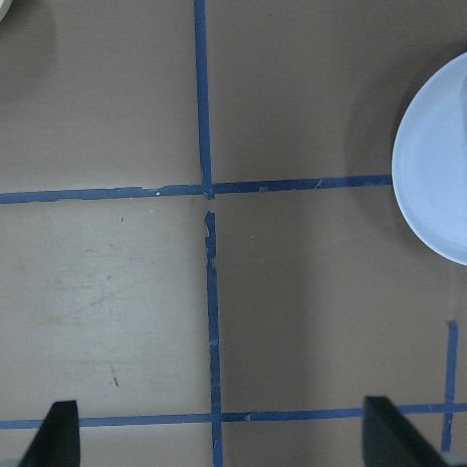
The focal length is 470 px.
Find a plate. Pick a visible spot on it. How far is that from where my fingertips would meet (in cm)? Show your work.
Where the fingertips would meet: pixel (216, 409), depth ≈ 16.0 cm
Plate: pixel (446, 143), depth ≈ 43.1 cm
Forward = object depth - fingertip depth = 43.1 - 16.0 = 27.1 cm
Right of the fingertips ≈ 23.4 cm
Down from the fingertips ≈ -15.0 cm
Total distance = sqrt(forward^2 + right^2 + down^2) = sqrt(27.1^2 + 23.4^2 + (-15.0)^2) = 38.8 cm
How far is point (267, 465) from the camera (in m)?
0.500
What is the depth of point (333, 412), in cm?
48.7
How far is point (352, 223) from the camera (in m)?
0.451
